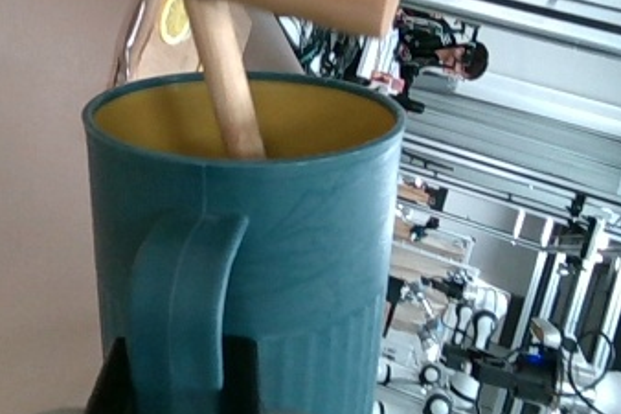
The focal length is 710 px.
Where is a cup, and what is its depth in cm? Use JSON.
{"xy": [267, 249], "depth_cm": 14.1}
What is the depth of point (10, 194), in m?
0.570
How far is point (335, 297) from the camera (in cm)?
15.0
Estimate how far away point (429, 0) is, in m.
0.764
